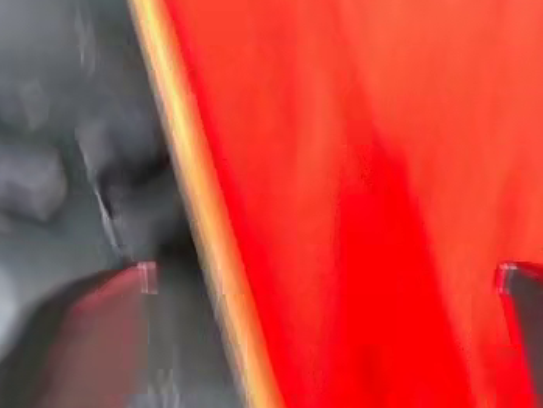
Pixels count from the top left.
Estimate the camera's range to pixel (x=341, y=279).
approx. 15.9 cm
From where the camera is, is pixel (x=386, y=35) the more distant one compared to pixel (x=539, y=304)?
yep
What is the true 3D distance from pixel (x=308, y=217) to pixel (x=539, y=304)?
approx. 8.0 cm
Now find how far pixel (x=433, y=338) is from pixel (x=341, y=279).
approx. 2.8 cm
the camera and pixel (x=433, y=338) less than 20 cm apart?
yep
